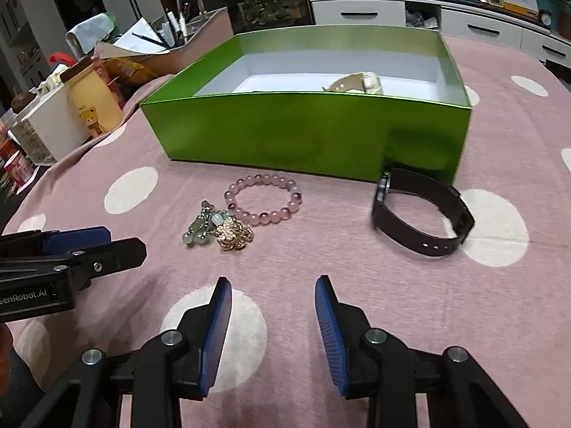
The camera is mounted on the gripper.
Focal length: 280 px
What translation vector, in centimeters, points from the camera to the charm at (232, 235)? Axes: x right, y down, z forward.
(-2.9, 1.5, 18.7)
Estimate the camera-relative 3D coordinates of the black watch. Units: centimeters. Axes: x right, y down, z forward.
(11.9, -0.3, 16.2)
